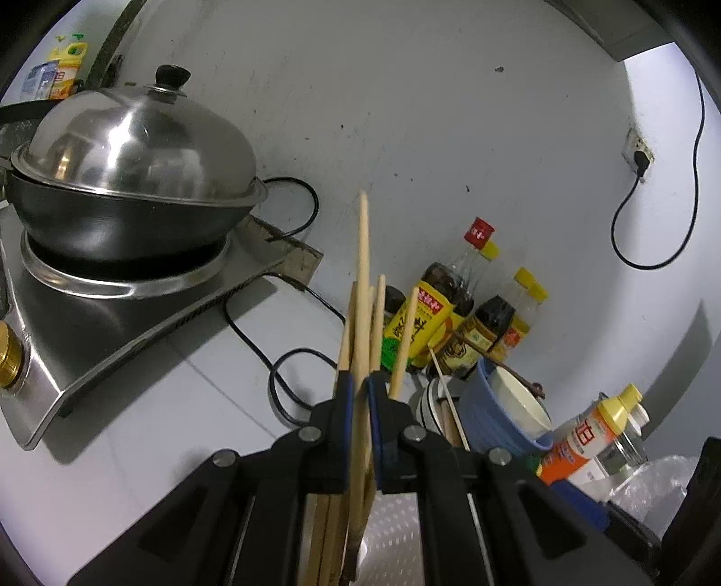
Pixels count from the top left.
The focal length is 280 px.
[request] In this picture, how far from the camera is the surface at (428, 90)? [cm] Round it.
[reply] 34 centimetres
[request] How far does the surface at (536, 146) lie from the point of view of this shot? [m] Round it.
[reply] 0.34 metres
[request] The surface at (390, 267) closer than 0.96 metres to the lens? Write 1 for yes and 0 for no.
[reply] 1
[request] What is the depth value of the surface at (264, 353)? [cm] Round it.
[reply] 33 centimetres
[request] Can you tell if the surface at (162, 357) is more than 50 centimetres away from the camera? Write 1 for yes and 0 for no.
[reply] 0
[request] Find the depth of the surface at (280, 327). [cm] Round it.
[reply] 39 centimetres
